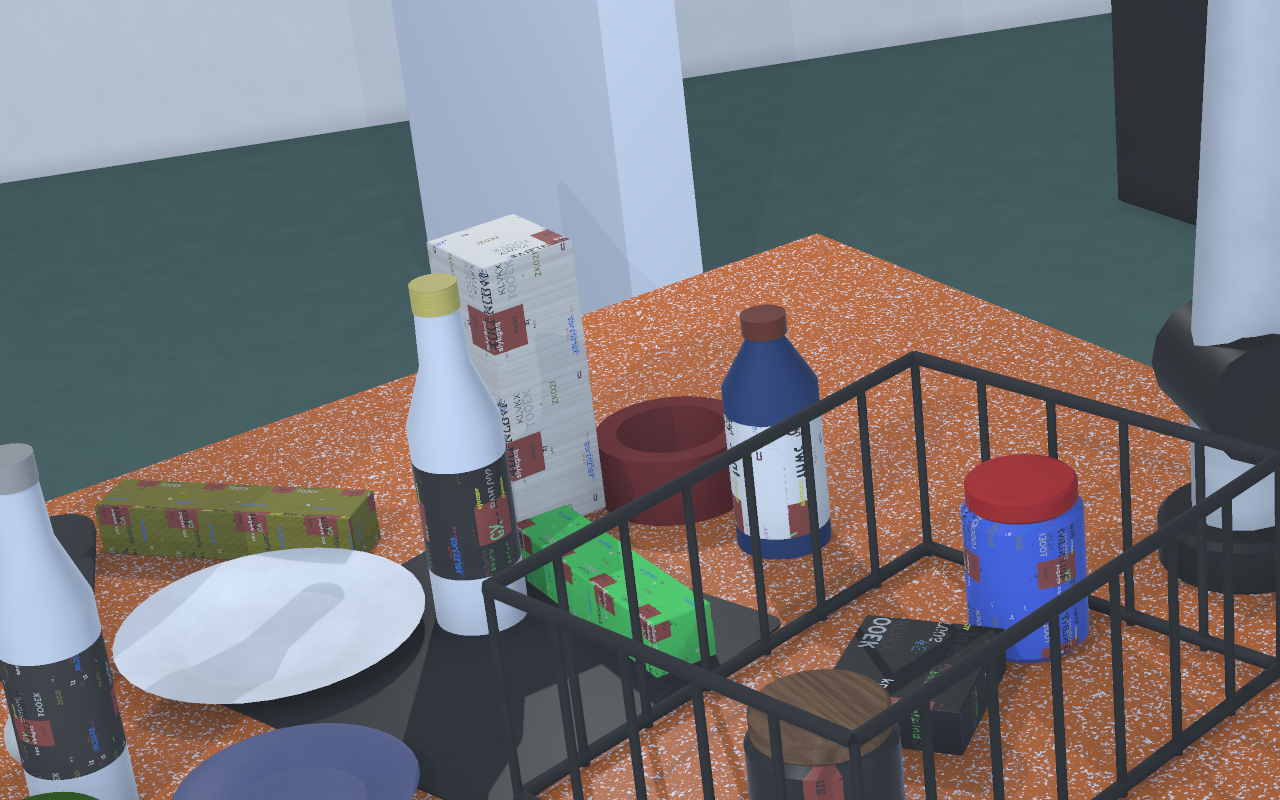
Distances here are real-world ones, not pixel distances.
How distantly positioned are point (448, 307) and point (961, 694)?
15.31 inches

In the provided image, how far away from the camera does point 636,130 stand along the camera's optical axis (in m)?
3.292

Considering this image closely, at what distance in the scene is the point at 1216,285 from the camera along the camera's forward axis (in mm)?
1551

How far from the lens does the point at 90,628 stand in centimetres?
146.3

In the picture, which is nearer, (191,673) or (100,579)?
(191,673)

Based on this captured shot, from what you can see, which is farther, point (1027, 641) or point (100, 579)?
point (100, 579)

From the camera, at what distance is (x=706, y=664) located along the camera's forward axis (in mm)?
1559

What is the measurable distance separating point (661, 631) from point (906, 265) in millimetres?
2403

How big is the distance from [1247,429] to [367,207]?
9.859 ft

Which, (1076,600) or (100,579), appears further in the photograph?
(100,579)

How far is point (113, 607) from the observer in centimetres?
175.4

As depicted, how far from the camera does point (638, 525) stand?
5.840 feet

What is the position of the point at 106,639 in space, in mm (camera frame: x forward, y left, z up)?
(1714, 351, -157)

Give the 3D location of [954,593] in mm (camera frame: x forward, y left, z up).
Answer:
(1646, -199, -122)

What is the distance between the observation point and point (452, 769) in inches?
59.75

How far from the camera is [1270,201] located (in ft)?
4.987

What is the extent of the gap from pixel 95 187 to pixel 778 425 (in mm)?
3331
